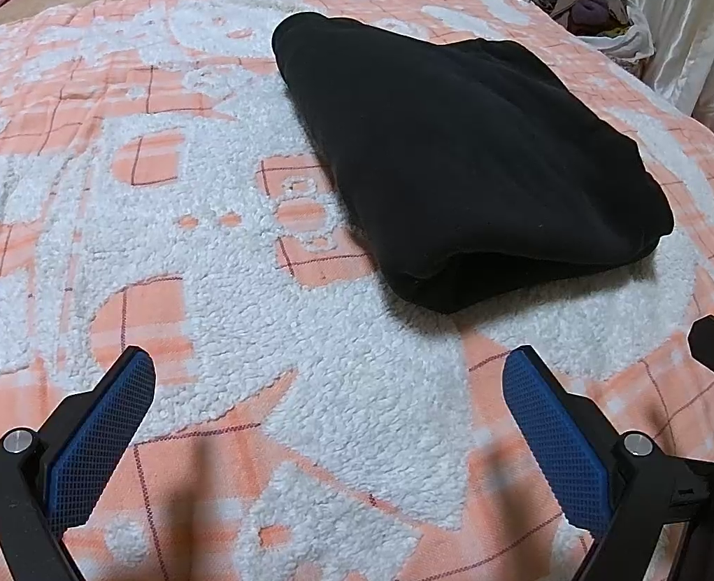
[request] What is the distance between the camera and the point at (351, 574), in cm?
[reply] 12.5 cm
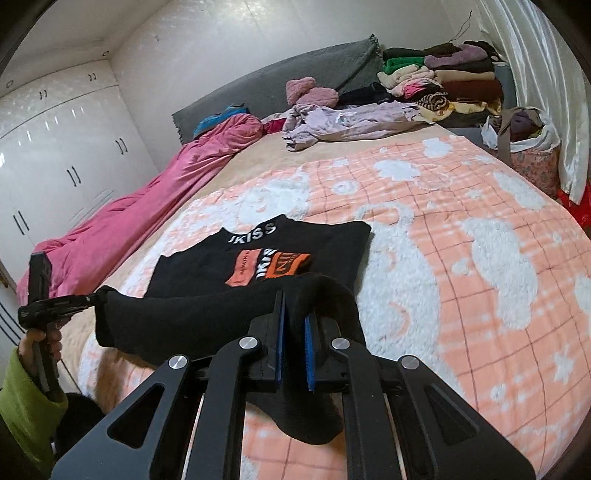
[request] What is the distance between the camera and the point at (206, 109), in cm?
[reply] 187.6 cm
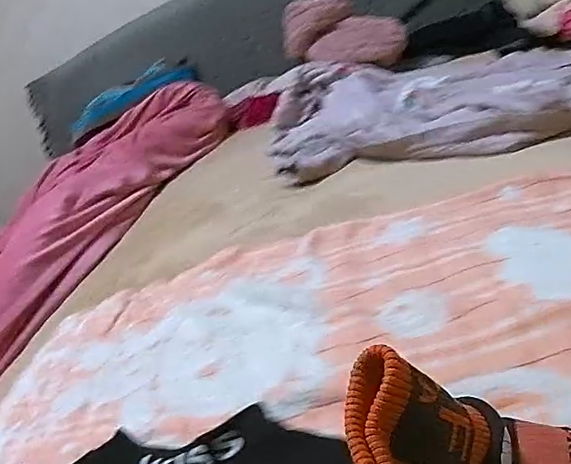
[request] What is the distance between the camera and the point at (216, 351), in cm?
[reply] 47.9 cm
